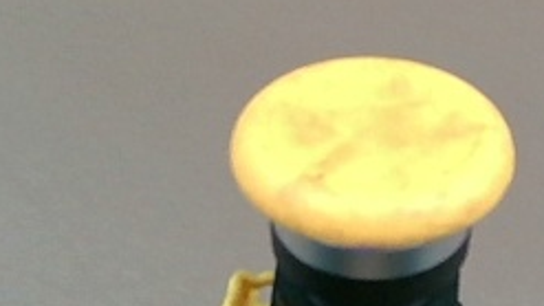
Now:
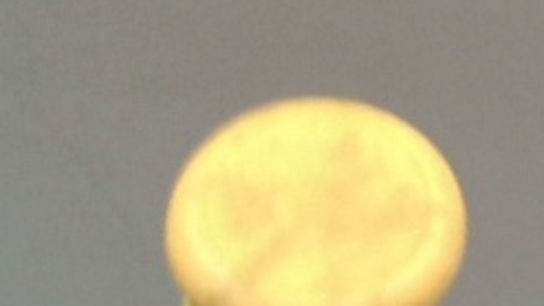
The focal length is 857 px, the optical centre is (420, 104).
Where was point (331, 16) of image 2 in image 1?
hidden
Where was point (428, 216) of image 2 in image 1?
moved
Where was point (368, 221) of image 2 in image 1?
moved
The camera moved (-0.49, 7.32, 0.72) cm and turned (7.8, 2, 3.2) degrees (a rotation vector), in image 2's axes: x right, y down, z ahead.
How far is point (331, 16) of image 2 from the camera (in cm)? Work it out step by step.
In image 1: hidden, so can't triangulate
Depth by eye ≈ 24.8 cm
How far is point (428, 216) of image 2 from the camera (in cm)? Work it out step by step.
In image 1: it moved, so can't triangulate
Depth by eye ≈ 10.3 cm
